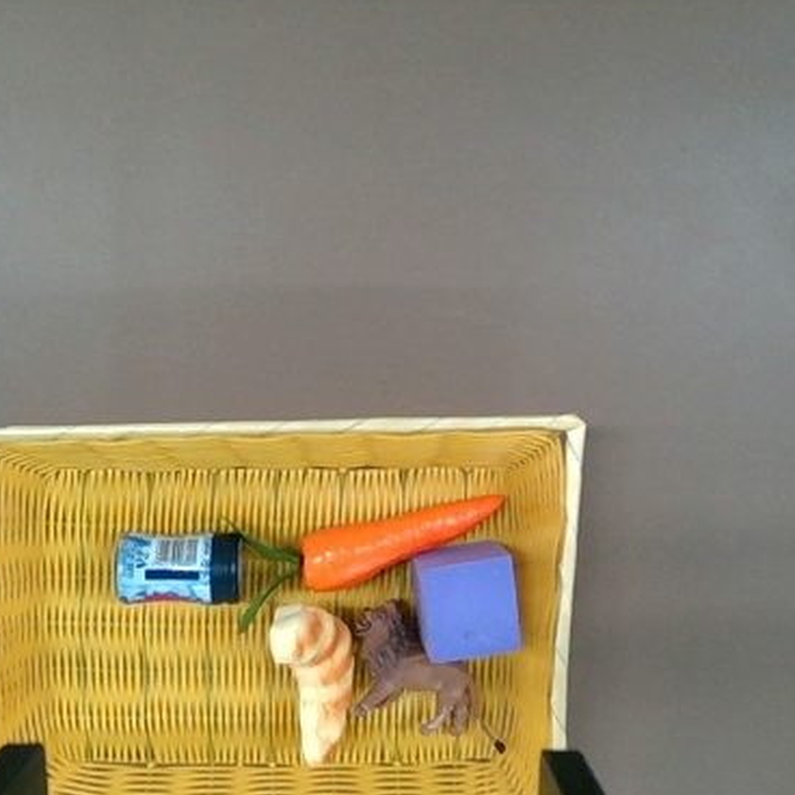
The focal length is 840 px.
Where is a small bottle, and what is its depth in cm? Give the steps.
Location: (195, 569)
Edges: (117, 569), (238, 569)
Span in pixels = 238 - 117 = 121 px
Real span ≈ 7.7 cm
Distance from the camera = focal length · real span / span in pixels = 840 · 7.7 / 121 = 53.5 cm
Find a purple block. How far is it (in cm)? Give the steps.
Location: (465, 584)
Edges: (458, 544), (476, 658)
Span in pixels = √((476 - 458)² + (658 - 544)²) = 115 px
Real span ≈ 7.4 cm
Distance from the camera = focal length · real span / span in pixels = 840 · 7.4 / 115 = 54.1 cm
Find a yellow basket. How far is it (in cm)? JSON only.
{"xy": [163, 709], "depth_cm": 59.6}
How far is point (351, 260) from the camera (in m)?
0.560
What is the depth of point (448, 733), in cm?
59.9
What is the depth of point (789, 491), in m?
0.585
